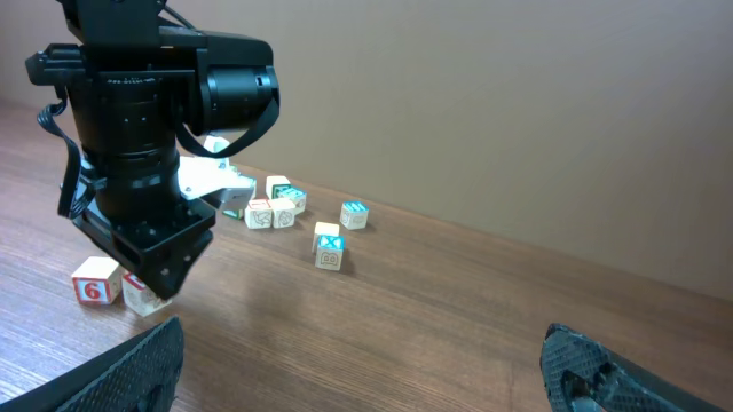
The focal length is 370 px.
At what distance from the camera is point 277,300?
37.9cm

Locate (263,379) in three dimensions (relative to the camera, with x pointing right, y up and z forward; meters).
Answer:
(-0.079, -0.139, 0.294)

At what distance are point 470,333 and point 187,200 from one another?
0.30m

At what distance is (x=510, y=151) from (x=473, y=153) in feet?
0.18

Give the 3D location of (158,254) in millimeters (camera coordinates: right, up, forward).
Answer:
(-139, -34, 252)

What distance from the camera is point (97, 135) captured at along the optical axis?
21.8 centimetres

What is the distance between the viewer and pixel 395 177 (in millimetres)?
635

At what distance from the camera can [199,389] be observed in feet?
0.91

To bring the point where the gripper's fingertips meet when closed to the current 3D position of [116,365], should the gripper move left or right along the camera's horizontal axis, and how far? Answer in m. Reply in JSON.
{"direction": "left", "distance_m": 0.047}

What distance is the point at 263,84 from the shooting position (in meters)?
0.26

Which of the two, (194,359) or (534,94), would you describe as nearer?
(194,359)

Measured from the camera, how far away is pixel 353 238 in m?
0.52

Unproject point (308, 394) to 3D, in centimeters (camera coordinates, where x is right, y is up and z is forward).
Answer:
(-4.3, -14.8, 28.9)

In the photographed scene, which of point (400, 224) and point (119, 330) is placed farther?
point (400, 224)

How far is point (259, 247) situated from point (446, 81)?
14.28 inches

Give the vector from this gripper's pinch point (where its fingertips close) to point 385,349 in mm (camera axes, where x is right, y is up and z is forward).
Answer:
(21, -100, 250)

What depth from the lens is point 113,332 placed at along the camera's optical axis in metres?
0.31

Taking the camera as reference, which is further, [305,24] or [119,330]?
[305,24]

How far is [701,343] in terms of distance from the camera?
441 millimetres

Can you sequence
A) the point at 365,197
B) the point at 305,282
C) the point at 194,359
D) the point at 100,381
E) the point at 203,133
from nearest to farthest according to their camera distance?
the point at 100,381, the point at 203,133, the point at 194,359, the point at 305,282, the point at 365,197

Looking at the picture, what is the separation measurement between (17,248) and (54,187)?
6.30 inches

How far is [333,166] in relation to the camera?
2.164 feet

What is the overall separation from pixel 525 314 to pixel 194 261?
36.3cm

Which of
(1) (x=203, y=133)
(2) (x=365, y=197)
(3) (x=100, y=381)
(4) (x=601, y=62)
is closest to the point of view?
(3) (x=100, y=381)

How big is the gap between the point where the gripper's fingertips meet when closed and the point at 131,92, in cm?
19.9

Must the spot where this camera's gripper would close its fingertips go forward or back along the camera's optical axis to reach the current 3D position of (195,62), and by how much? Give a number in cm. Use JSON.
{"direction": "forward", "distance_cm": 13.3}

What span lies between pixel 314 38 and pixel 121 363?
598 millimetres
